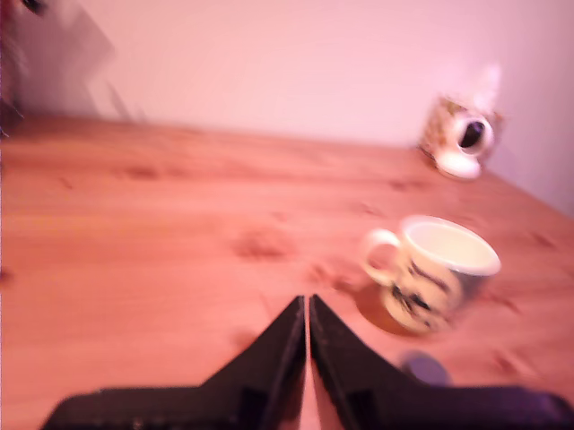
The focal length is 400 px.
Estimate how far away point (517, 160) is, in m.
1.031
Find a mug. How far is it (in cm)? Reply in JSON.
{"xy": [447, 269], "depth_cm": 33.2}
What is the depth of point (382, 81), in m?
0.817
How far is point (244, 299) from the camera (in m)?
0.361
